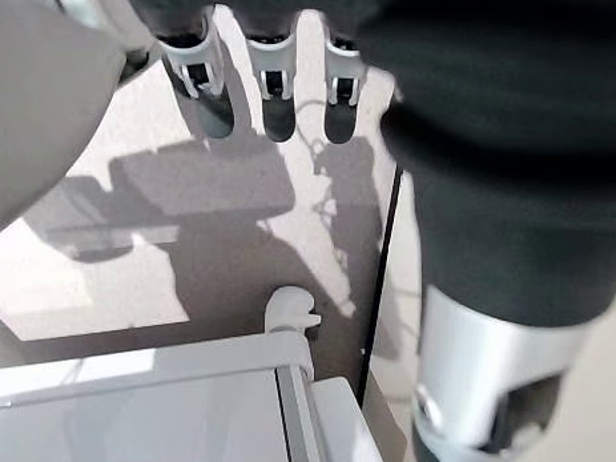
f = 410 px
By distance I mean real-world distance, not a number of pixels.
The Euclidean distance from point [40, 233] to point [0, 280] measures 11.5 cm.
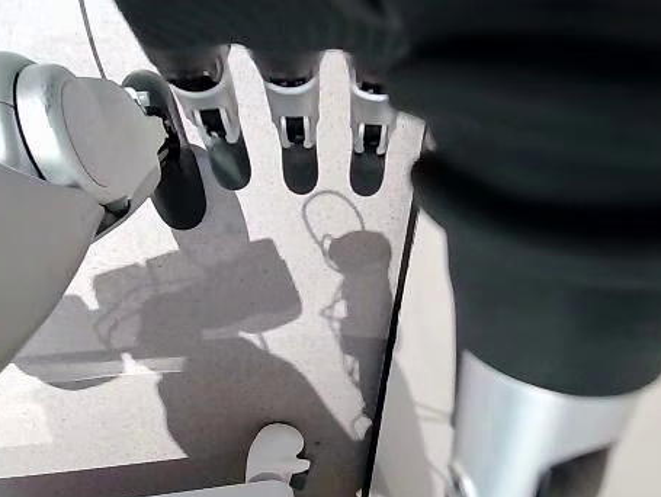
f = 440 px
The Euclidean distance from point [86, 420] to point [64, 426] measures 3.5 cm.
